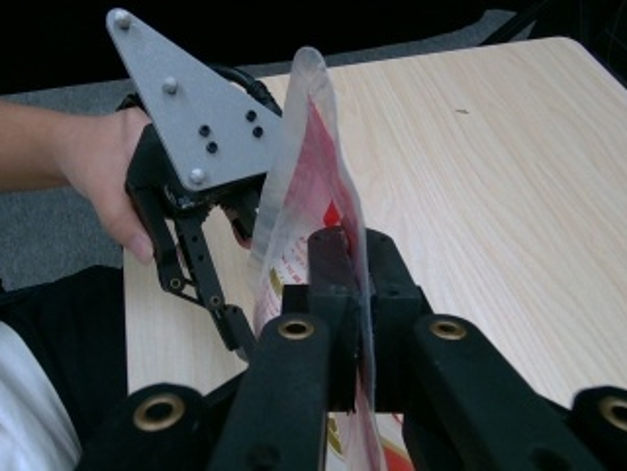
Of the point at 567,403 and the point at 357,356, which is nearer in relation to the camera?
the point at 357,356

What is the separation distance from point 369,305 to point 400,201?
347 mm

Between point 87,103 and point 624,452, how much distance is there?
1.55 meters

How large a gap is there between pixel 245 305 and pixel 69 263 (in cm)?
90.3

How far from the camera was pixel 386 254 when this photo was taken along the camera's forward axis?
0.10 meters

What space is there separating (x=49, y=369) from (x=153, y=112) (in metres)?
0.33

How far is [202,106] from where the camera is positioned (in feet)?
0.57

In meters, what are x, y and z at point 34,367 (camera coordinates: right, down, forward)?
(-0.249, 0.118, 0.374)

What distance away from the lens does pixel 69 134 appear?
0.857ft

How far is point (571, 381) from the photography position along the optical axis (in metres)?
0.33

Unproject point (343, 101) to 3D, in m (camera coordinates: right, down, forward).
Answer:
(0.035, -0.155, 0.492)

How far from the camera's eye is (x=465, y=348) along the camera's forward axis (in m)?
0.07

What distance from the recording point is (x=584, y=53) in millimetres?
554

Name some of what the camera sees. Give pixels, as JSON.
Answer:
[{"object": "thin film", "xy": [306, 167]}]

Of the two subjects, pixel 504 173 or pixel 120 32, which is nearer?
pixel 120 32

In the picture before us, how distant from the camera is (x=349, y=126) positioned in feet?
1.54

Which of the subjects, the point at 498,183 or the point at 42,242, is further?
the point at 42,242

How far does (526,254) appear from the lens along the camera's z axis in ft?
1.27
